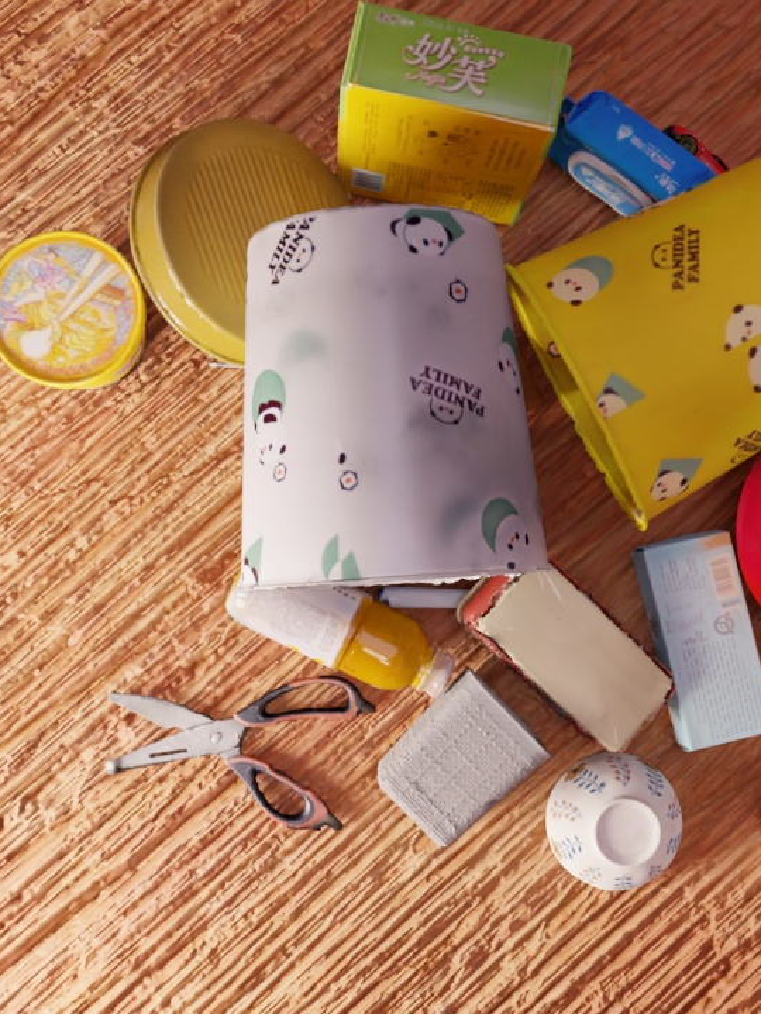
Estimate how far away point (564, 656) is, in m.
0.998
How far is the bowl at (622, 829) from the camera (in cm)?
106.1
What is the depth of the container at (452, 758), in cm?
104.2
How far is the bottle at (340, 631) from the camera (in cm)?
104.8
